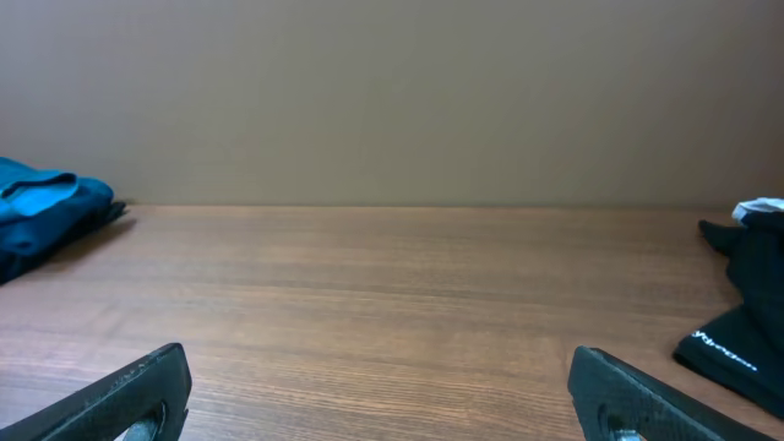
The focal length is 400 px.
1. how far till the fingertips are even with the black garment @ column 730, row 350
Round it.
17cm
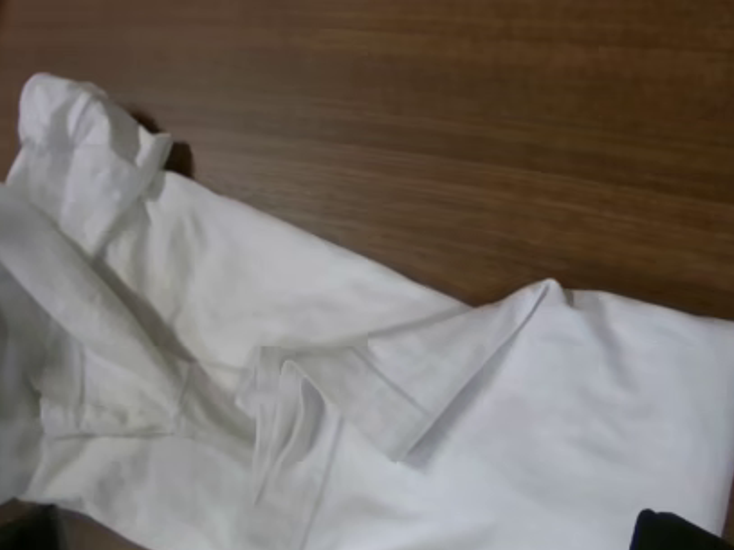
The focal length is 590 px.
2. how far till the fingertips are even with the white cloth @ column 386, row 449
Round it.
13cm
